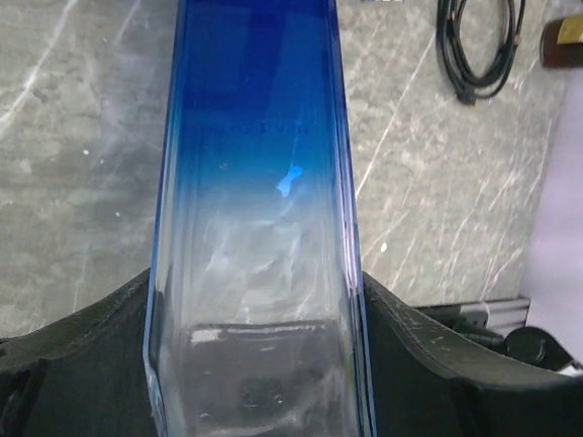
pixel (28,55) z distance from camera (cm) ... 24
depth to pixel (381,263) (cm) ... 49
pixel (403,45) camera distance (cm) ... 44
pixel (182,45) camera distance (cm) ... 15
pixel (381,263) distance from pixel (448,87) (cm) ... 22
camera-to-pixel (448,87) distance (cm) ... 51
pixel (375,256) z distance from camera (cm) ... 48
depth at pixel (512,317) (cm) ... 78
